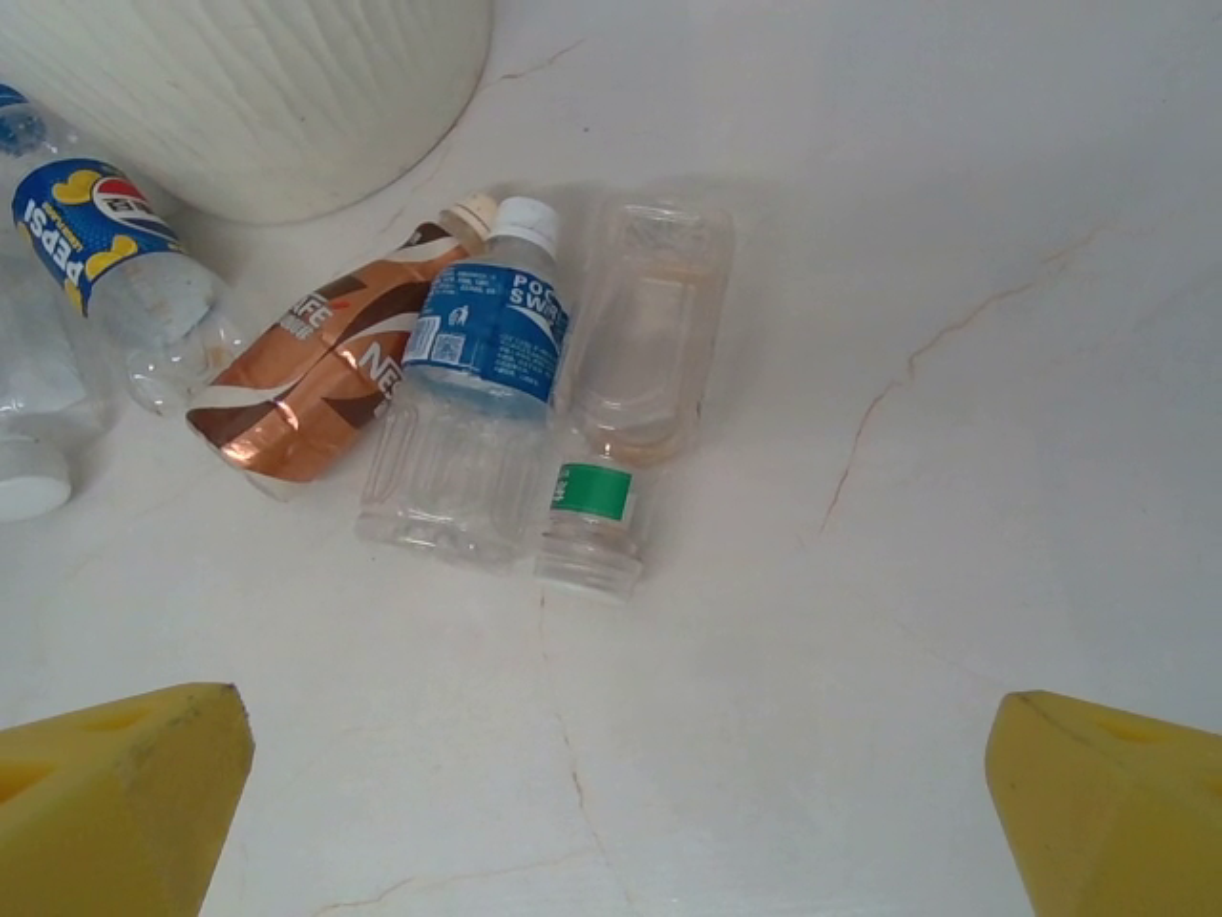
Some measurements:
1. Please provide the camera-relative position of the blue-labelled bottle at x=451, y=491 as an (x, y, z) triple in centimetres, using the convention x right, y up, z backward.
-6.8, -1.4, -32.6
